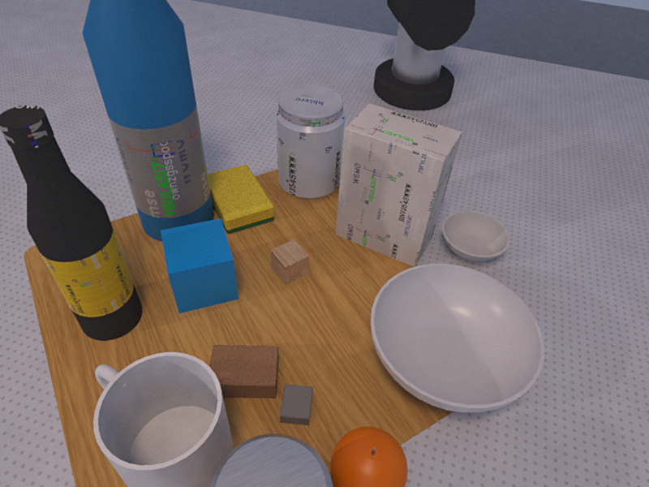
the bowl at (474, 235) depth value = 0.599m
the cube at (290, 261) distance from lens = 0.517m
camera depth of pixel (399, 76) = 0.813m
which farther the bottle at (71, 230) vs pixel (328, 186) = pixel (328, 186)
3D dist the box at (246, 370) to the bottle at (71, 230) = 0.186m
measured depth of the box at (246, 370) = 0.430m
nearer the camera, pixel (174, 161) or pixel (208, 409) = pixel (208, 409)
